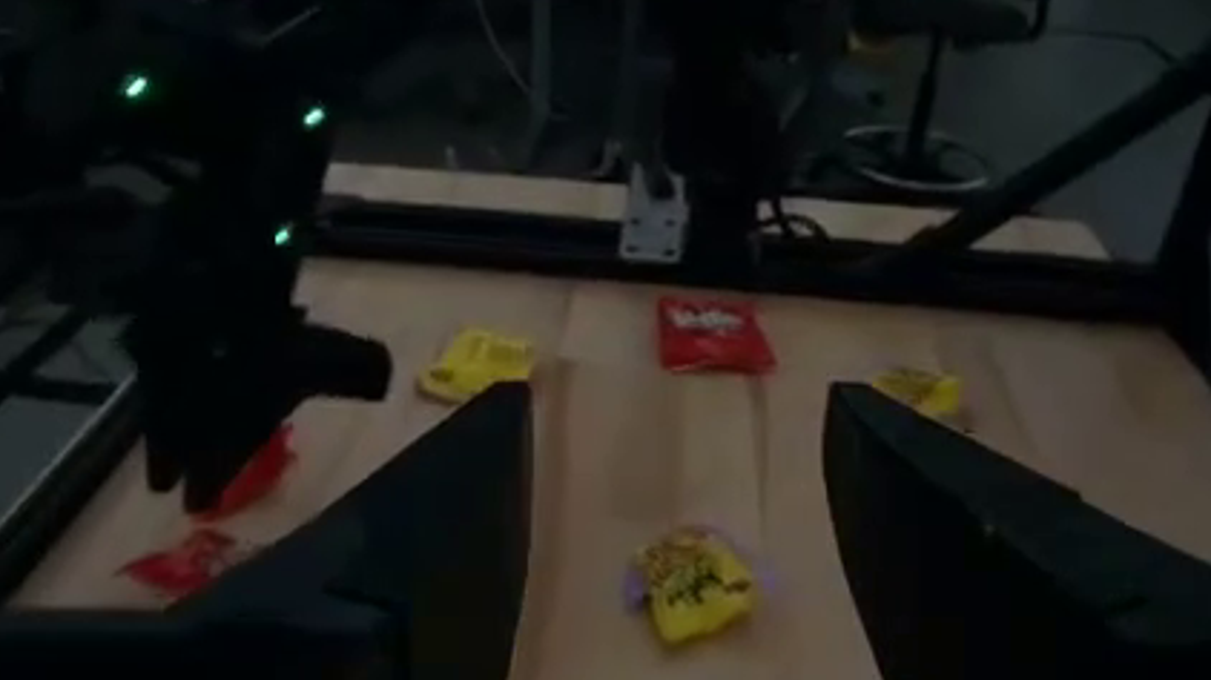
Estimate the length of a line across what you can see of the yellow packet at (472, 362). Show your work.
Physical span ≈ 8.1 cm
Edge pixels: (420, 381), (529, 343)
Span in the image = sqrt((529 - 420)^2 + (381 - 343)^2) = 115 px
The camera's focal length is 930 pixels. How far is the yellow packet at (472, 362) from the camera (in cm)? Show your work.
Depth = focal length * physical span / span in the image = 930 * 8.1 / 115 = 65.5 cm
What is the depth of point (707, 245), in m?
0.762
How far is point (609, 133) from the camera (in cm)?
316.8
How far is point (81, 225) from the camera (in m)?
0.391
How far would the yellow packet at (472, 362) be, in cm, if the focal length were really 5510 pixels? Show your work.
Depth = focal length * physical span / span in the image = 5510 * 8.1 / 115 = 388.1 cm
